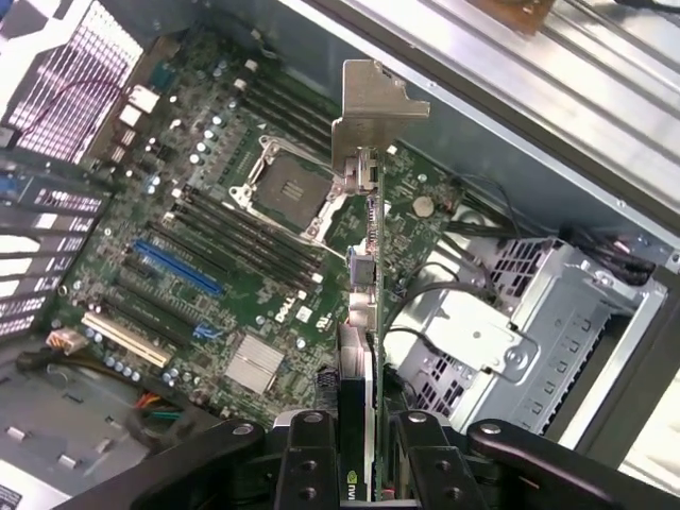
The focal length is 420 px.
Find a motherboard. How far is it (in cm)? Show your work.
Position in the image: (206, 287)
Edges: (174, 388), (272, 54)
Size in pixels = √((272 − 174)² + (388 − 54)²) = 348 px
Physical size ≈ 32.3 cm
Distance from the camera = focal length × physical size ÷ size in pixels = 420 × 32.3 ÷ 348 = 39.0 cm
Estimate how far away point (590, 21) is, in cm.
42.1
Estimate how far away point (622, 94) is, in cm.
42.4
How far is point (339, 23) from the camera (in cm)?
24.5
